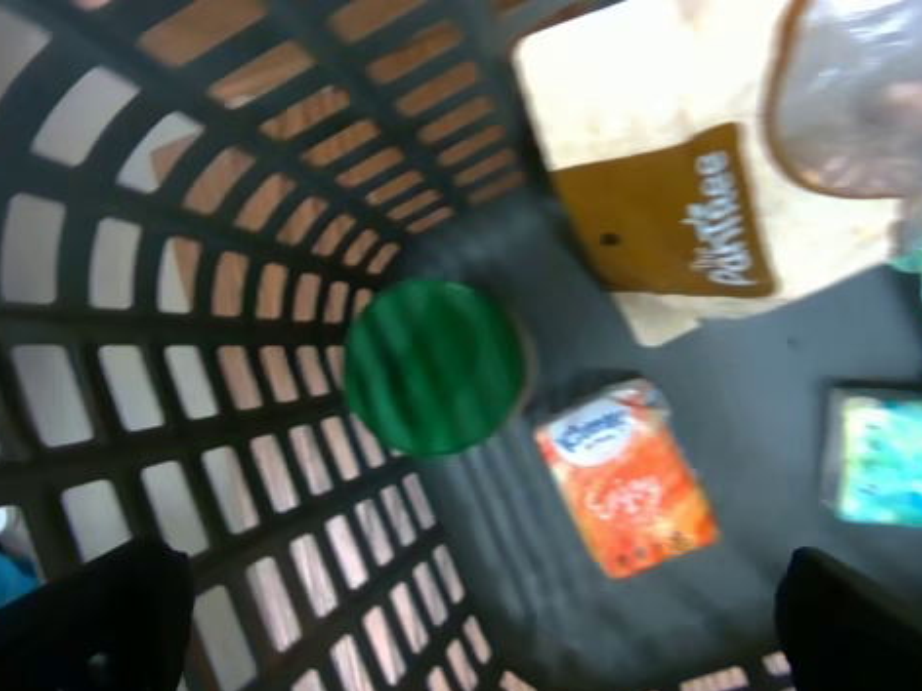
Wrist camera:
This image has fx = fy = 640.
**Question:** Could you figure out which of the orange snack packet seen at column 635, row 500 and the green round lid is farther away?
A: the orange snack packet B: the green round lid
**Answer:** A

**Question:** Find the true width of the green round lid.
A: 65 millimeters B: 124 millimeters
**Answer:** A

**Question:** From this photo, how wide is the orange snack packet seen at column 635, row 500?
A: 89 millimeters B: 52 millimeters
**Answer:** B

